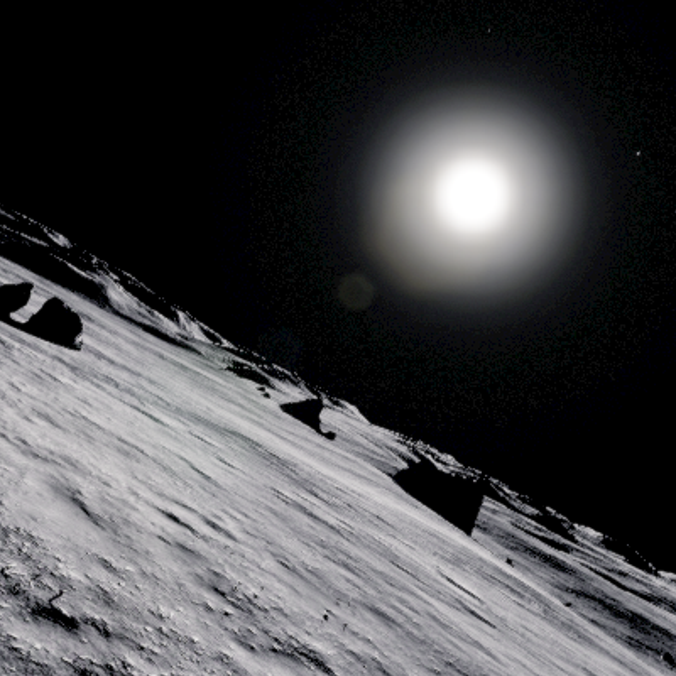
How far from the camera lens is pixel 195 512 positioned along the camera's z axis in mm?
9820

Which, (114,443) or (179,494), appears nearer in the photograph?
(179,494)

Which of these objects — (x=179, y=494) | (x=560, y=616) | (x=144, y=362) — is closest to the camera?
(x=179, y=494)

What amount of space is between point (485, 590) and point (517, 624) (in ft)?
9.59

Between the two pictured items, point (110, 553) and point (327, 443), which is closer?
point (110, 553)

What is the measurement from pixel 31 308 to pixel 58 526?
150ft

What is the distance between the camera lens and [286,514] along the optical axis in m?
13.9

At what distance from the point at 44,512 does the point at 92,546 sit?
2.47 feet

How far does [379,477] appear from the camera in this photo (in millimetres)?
62431

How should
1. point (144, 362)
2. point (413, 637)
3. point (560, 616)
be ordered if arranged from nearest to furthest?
point (413, 637) < point (560, 616) < point (144, 362)

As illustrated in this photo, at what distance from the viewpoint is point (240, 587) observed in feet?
25.0

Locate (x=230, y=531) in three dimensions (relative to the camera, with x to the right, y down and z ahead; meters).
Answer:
(-1.96, 3.53, 9.88)

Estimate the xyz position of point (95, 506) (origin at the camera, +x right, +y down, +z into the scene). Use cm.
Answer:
(-341, 237, 756)

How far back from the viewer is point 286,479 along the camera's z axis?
65.3 feet

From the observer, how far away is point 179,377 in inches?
2322

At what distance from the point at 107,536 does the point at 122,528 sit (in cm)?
50

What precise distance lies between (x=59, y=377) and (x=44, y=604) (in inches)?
512

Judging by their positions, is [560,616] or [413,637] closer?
[413,637]

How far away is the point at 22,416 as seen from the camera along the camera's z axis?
9897mm

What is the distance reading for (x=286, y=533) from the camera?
12094 mm

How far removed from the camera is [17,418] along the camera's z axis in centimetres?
962

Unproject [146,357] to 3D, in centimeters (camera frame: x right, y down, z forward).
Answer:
(-2237, 238, 6227)

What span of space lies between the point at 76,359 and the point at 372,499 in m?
17.4
